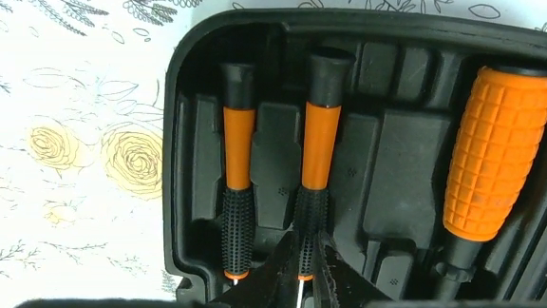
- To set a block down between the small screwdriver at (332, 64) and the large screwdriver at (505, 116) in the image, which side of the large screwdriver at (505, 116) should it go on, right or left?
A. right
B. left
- B.
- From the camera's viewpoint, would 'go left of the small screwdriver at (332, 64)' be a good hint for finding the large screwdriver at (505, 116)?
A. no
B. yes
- A.
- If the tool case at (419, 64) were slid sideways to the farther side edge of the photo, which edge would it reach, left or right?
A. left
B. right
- A.
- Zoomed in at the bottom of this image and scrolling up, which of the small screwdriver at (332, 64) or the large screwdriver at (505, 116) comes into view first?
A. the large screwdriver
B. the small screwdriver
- A.
